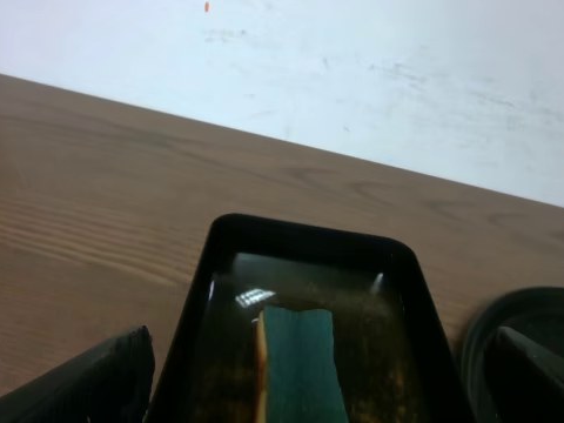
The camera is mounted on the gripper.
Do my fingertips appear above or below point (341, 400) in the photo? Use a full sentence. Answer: In the photo, the fingertips are above point (341, 400).
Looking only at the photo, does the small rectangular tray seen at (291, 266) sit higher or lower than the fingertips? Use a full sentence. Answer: In the photo, the small rectangular tray seen at (291, 266) appears higher than the fingertips.
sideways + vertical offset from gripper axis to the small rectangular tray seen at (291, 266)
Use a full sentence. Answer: The sideways and vertical offset from the gripper's axis to the small rectangular tray seen at (291, 266) is 27 millimetres left and 130 millimetres down.
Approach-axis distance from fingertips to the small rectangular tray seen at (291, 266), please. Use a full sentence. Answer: The remaining forward travel before the fingers are even with the small rectangular tray seen at (291, 266) is 229 millimetres.
